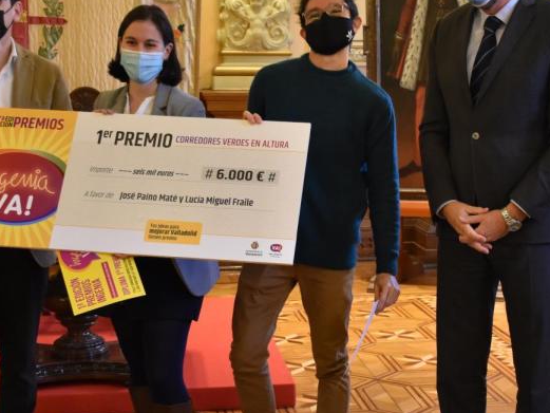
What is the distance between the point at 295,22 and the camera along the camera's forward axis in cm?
723

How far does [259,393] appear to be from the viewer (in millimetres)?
3177

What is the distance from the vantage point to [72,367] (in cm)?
431

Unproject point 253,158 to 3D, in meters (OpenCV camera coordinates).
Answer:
(-0.06, -0.13, 2.87)

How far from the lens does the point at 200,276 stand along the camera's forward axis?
115 inches

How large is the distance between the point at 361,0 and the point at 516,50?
464 cm

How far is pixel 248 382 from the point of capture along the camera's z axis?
3.15 metres

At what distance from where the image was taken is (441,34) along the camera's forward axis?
297 centimetres

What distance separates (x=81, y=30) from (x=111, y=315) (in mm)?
4420

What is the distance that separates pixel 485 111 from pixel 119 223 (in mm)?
1057

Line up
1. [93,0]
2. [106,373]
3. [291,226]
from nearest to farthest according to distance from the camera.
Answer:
[291,226] < [106,373] < [93,0]

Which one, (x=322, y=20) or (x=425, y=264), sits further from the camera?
(x=425, y=264)

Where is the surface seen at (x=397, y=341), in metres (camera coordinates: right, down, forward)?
(0.65, 0.72, 5.38)

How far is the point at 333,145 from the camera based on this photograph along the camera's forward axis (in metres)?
2.93

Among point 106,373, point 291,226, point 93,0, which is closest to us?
point 291,226

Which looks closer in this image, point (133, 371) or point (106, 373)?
point (133, 371)

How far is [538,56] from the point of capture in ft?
8.92

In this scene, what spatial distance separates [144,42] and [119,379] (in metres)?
1.83

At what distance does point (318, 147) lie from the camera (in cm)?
294

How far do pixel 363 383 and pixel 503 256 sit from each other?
1920mm

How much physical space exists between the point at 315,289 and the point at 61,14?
4574mm

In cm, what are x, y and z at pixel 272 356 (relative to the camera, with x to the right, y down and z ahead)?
(-1, 69, 467)
